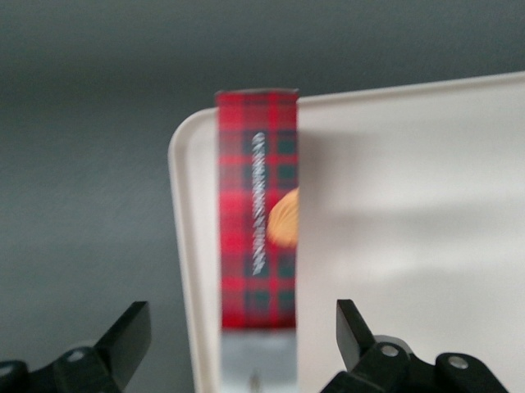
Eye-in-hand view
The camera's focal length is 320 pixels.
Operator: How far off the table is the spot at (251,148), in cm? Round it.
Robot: 11
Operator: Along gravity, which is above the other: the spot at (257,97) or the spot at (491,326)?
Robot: spot at (257,97)
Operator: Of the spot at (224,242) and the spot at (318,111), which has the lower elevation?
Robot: spot at (318,111)
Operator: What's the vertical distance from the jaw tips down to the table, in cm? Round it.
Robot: 10
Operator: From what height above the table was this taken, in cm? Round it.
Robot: 26
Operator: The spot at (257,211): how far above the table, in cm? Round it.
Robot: 11
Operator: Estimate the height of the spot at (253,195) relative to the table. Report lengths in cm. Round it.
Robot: 11
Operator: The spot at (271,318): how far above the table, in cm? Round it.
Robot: 11
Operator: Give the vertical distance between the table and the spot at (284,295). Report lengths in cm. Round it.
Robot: 11
